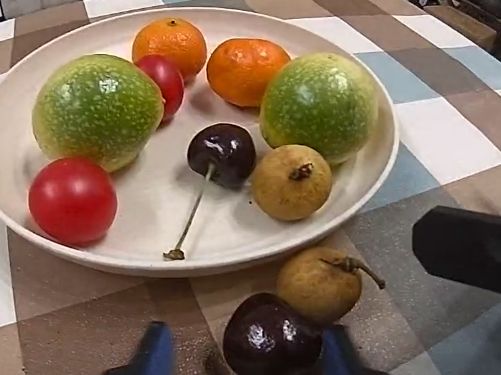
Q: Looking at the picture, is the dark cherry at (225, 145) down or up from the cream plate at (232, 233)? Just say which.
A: up
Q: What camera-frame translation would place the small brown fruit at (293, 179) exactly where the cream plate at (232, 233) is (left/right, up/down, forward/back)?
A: 2.1 cm left, 1.9 cm down, 1.3 cm forward
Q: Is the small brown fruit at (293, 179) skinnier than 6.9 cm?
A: yes
